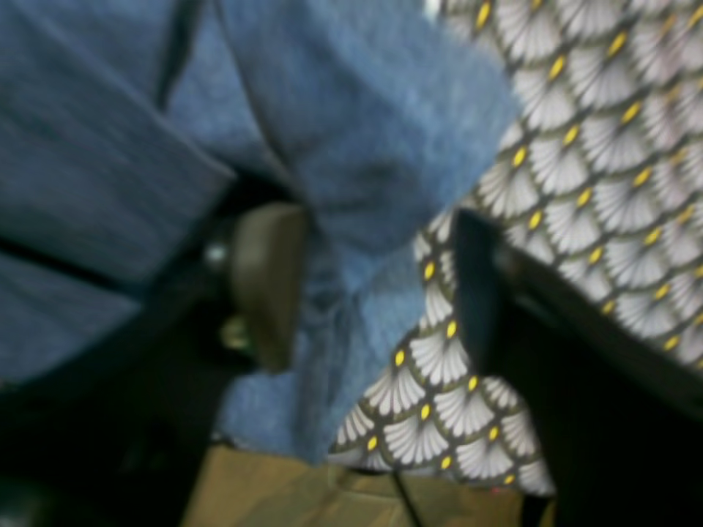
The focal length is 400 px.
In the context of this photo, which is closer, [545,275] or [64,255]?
[545,275]

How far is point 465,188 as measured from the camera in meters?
0.114

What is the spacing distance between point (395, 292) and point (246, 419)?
7.0cm

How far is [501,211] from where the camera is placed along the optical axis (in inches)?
6.55

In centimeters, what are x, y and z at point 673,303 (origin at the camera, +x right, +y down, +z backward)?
(16.5, 2.1, -19.5)

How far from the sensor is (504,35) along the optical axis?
0.499 feet

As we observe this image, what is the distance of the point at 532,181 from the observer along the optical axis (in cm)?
16.6

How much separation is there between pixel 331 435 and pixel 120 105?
12.9cm

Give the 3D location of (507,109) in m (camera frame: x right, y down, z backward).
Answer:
(0.047, -0.046, -0.117)

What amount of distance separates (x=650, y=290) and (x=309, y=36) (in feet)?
0.638

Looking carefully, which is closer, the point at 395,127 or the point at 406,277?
the point at 395,127

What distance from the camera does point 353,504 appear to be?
1005 mm

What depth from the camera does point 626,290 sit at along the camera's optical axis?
7.33 inches

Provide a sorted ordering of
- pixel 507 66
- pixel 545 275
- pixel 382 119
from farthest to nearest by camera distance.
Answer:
pixel 507 66 → pixel 382 119 → pixel 545 275

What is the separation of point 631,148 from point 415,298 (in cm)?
12.0

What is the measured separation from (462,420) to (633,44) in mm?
181

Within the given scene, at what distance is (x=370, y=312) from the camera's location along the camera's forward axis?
0.155 meters

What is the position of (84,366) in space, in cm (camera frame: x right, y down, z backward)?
(-4.0, 1.6, -6.3)

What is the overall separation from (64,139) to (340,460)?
14.9cm

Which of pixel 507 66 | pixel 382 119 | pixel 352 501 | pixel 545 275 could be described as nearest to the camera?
pixel 545 275

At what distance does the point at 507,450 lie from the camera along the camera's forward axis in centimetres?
18.9

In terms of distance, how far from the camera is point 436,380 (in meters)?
0.175

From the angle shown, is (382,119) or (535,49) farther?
(535,49)
